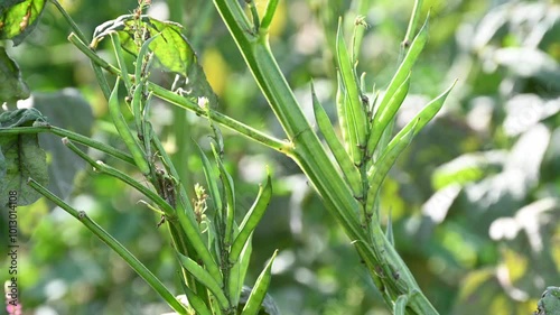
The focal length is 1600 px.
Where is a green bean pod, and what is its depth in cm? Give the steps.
Location: (353, 99)
Edges: (338, 20), (361, 163)
Size in pixels = sqrt((361 - 338)^2 + (163 - 20)^2) = 145 px
Physical size ≈ 6.7 cm
Depth = focal length * physical size / size in pixels = 1600 * 6.7 / 145 = 73.9 cm
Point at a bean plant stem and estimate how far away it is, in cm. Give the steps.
Location: (113, 247)
Edges: (29, 178), (186, 309)
Size in pixels = sqrt((186 - 29)^2 + (309 - 178)^2) = 204 px
Physical size ≈ 9.0 cm
Depth = focal length * physical size / size in pixels = 1600 * 9.0 / 204 = 70.6 cm
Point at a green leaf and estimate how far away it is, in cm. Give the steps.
Location: (162, 49)
Edges: (114, 19), (216, 96)
Size in pixels = sqrt((216 - 114)^2 + (96 - 19)^2) = 128 px
Physical size ≈ 6.4 cm
Depth = focal length * physical size / size in pixels = 1600 * 6.4 / 128 = 80.0 cm
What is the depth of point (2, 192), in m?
0.761
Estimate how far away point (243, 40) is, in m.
0.750
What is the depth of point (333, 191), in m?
0.756
